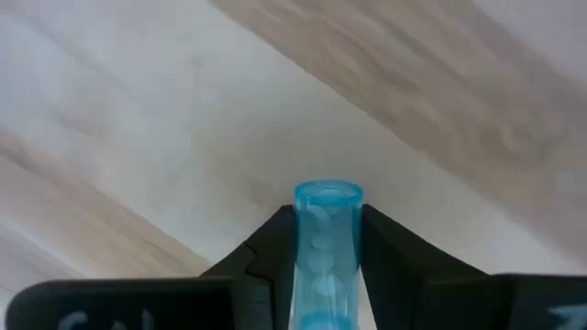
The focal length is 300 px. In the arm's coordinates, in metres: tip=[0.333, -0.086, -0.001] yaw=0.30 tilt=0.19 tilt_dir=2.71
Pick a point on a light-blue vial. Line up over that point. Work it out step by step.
Light-blue vial: at (328, 198)
Spot straight below the gripper: (324, 219)
Gap right in the picture ~ 0.002 m
Gap up in the picture ~ 0.012 m
Picture right, in the arm's axes = (cos(yaw), sin(yaw)) = (cos(0.30), sin(0.30)) = (0.955, 0.296)
Picture up, in the arm's axes = (-sin(yaw), cos(yaw)) = (-0.296, 0.955)
Move = gap right * picture right + gap up * picture up = 0.002 * (0.955, 0.296) + 0.012 * (-0.296, 0.955) = (-0.002, 0.012) m
Target = tip + move = (0.333, -0.086) + (-0.002, 0.012) = (0.331, -0.074) m
Distance to move = sqrt((-0.002)**2 + 0.012**2) = 0.012 m
Lined up before moving (within 0.02 m)? 0.012 < 0.02, so yes
